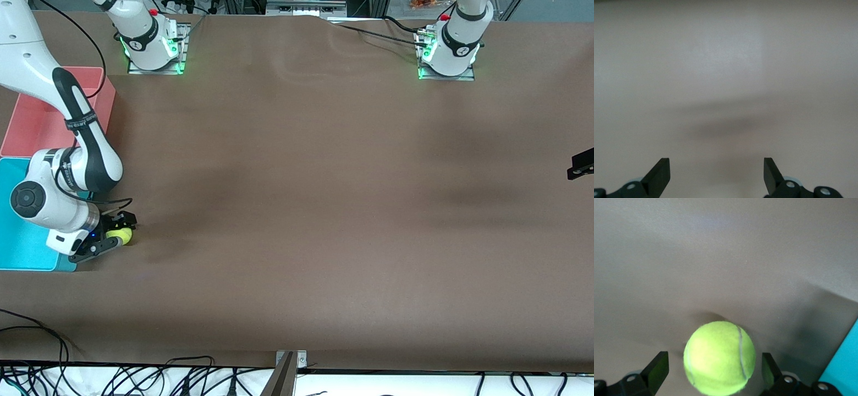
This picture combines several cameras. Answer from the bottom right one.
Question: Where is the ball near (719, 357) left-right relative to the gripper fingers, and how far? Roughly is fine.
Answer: 5 millimeters to the right

